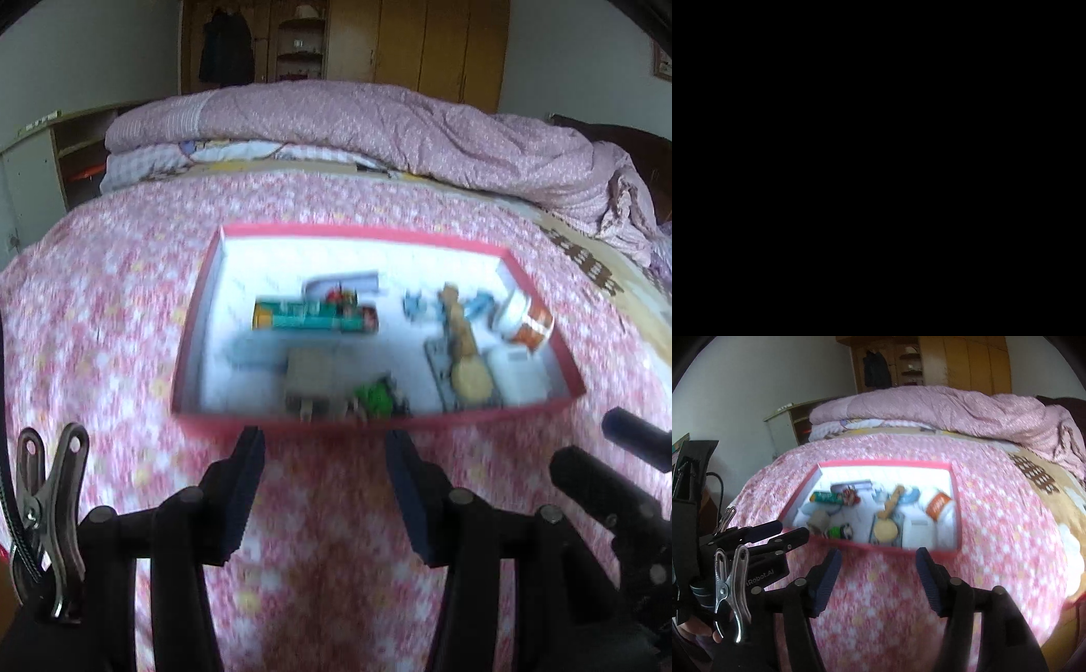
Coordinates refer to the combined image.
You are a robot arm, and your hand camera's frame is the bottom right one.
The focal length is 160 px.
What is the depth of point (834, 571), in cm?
9.6
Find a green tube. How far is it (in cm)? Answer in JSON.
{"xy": [825, 497], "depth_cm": 25.5}
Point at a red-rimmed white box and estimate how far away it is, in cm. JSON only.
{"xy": [886, 462], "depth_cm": 29.6}
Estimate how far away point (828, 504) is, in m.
0.26
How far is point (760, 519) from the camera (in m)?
0.27
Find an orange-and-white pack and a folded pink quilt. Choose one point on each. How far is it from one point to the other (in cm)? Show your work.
Orange-and-white pack: pixel (938, 504), depth ≈ 19.5 cm
Folded pink quilt: pixel (944, 411), depth ≈ 58.9 cm
Offset across the image ≈ 50.2 cm
Depth offset = 58.9 - 19.5 = 39.4 cm
Total distance = √(offset across the image² + depth offset²) = √(50.2² + 39.4²) = 63.8 cm
